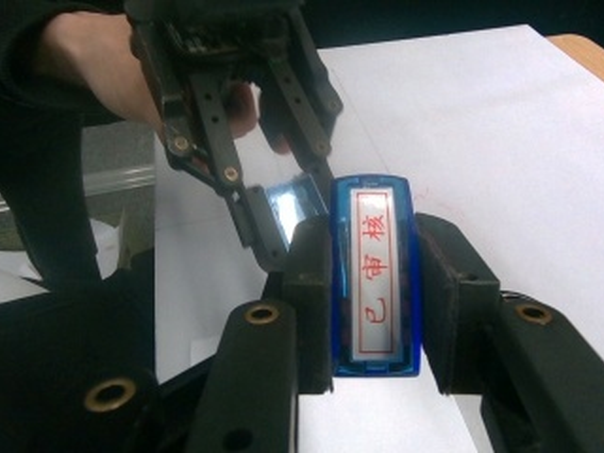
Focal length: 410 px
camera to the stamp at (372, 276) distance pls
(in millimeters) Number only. 88
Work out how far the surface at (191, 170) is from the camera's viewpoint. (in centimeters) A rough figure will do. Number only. 18
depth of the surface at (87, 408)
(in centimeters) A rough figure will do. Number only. 6
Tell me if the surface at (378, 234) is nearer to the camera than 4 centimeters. No.
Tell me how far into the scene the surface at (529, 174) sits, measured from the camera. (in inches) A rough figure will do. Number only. 14
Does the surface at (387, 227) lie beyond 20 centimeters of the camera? No.
